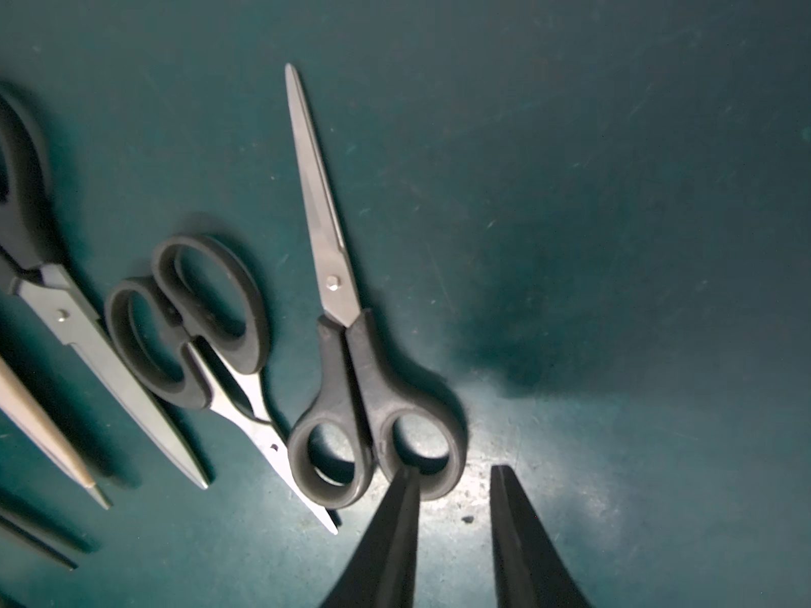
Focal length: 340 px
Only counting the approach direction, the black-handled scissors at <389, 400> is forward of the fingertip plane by 29 millimeters.
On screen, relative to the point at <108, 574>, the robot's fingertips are higher.
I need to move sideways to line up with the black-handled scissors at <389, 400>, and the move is 18 millimeters left.
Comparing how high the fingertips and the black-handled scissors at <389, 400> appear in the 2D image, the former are lower.
